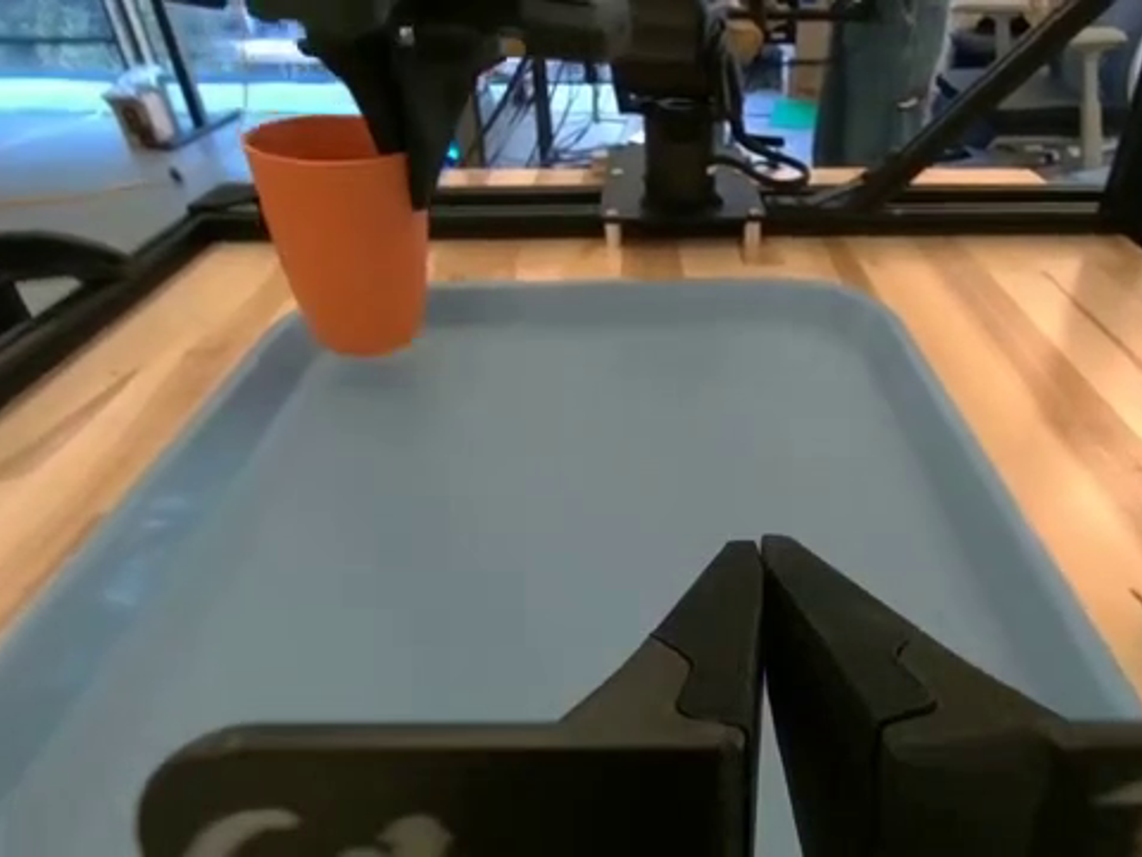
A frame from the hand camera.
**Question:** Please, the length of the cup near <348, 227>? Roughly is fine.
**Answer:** 12 centimetres

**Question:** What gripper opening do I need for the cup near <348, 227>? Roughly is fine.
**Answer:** 7 centimetres

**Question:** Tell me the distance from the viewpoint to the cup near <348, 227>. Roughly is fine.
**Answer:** 34 centimetres

